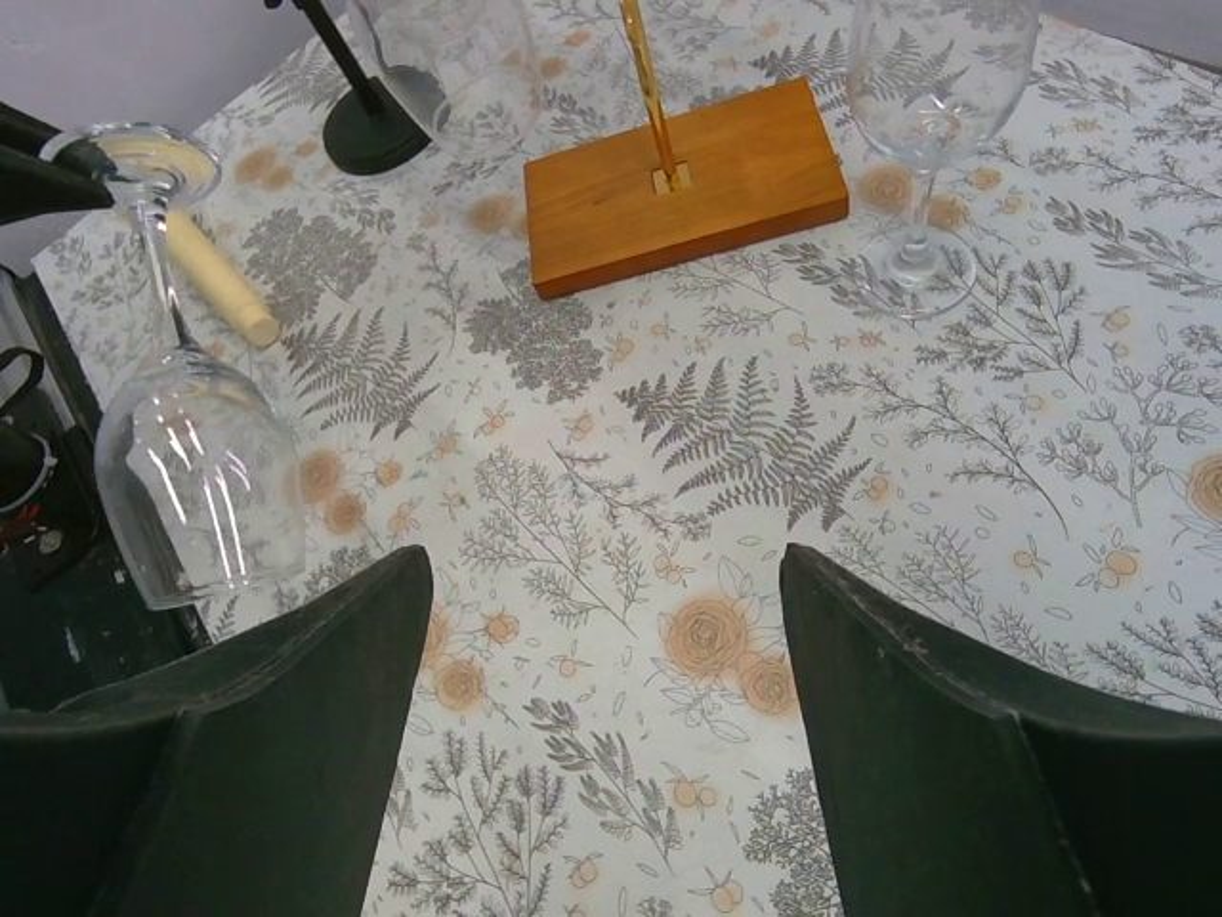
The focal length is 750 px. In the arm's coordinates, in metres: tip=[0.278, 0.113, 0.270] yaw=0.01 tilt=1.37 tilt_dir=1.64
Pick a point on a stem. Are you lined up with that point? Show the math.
Stem: pixel (146, 211)
Spot straight below the gripper: (743, 742)
Offset right in the image: about -0.229 m
Offset up in the image: about 0.203 m
Image right, in the arm's axes = (cos(yaw), sin(yaw)) = (cos(0.01), sin(0.01)) = (1.000, 0.010)
Image up, in the arm's axes = (-sin(yaw), cos(yaw)) = (-0.010, 1.000)
Move = offset right * image right + offset up * image up = -0.229 * (1.000, 0.010) + 0.203 * (-0.010, 1.000) = (-0.231, 0.201) m
Goal = tip + move = (0.278, 0.113) + (-0.231, 0.201) = (0.047, 0.314) m
Distance to move = sqrt((-0.231)^2 + 0.201^2) = 0.306 m
Lined up (within 0.02 m)? 0.306 >= 0.02, so no
